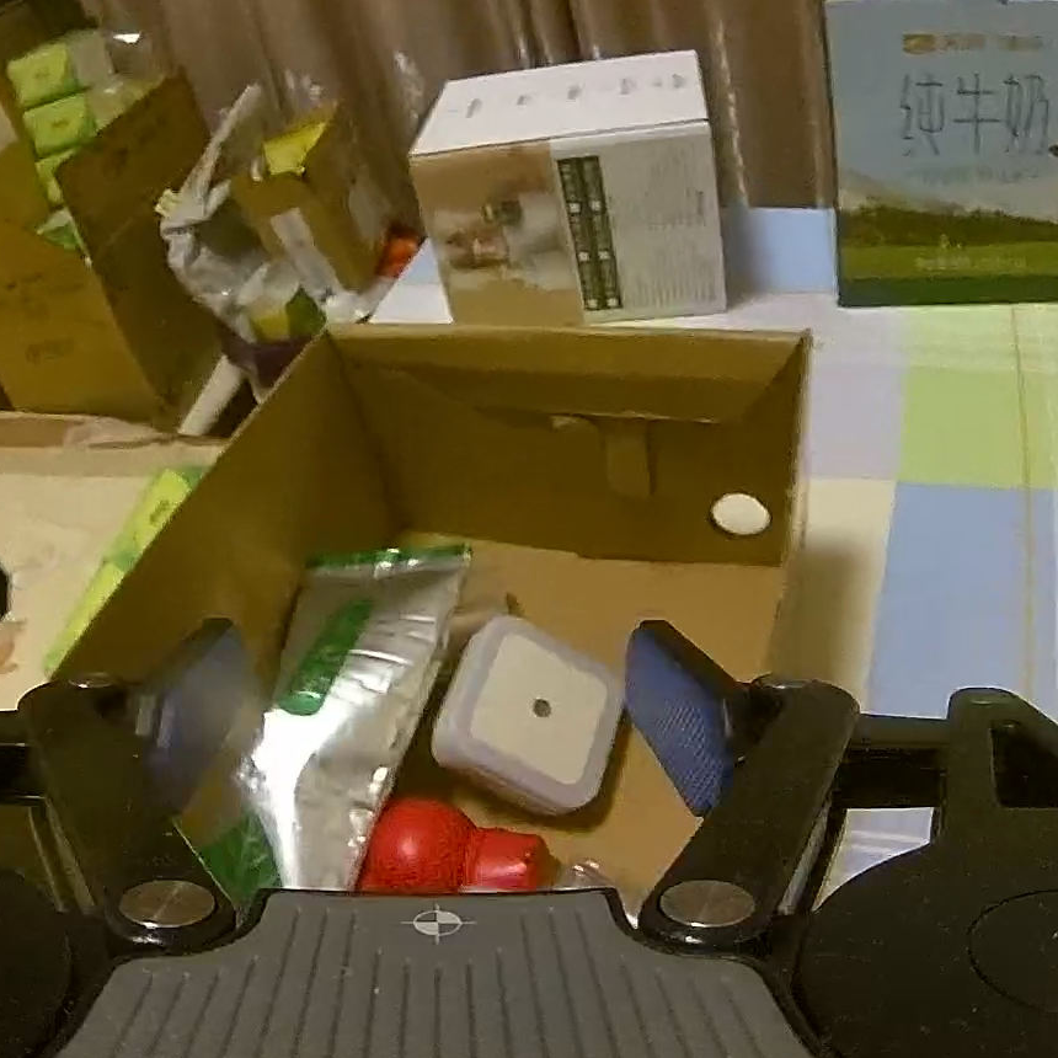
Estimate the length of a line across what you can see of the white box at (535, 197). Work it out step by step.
True size ≈ 17.7 cm
Opposite edges: (421, 208), (715, 180)
Size in pixels = √((715 - 421)² + (208 - 180)²) = 295 px
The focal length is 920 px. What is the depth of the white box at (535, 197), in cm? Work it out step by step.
Distance = focal length × true size / size in pixels = 920 × 17.7 / 295 = 55.2 cm
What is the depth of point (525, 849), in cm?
28.8
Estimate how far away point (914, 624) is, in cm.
34.9
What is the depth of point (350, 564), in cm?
38.8
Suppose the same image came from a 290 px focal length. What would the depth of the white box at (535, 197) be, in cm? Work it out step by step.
Distance = focal length × true size / size in pixels = 290 × 17.7 / 295 = 17.4 cm
